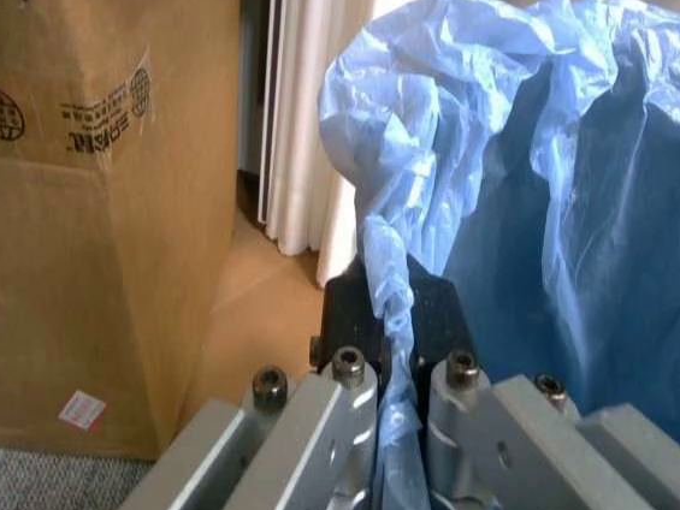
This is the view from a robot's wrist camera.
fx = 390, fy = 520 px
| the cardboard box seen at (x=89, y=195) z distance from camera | 25.9 cm |
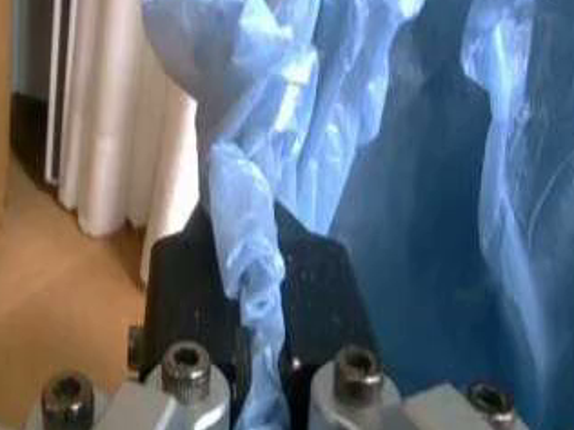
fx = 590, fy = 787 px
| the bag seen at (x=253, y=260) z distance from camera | 10.2 cm |
